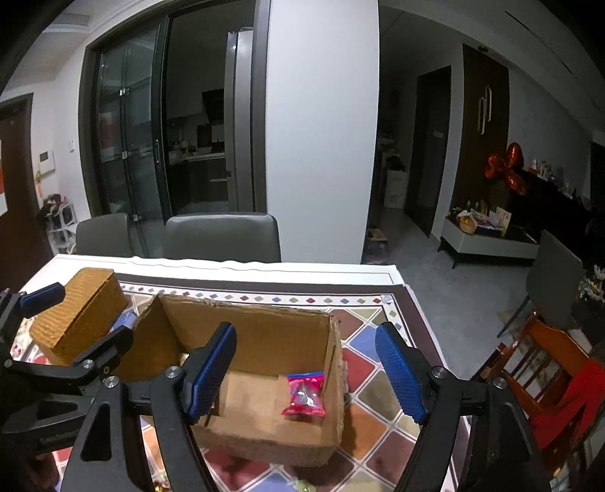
Quick one: depth of the spot at pixel x=425, y=222 (centimeters)? Roughly is fine. Don't use digits.
Two hundred fifty-nine centimetres
Estimate the camera's range to the spot at pixel x=391, y=162. Use centimeters. Roughly is fine. Don't use digits.
Three hundred fifteen centimetres
Find the depth of the spot at pixel x=227, y=219. Use centimeters. Roughly is fine. Don't use digits.
Sixty-three centimetres
Compare the depth of the spot at pixel x=390, y=113 and the spot at pixel x=455, y=151; which is closer to the camera?
The spot at pixel x=455, y=151
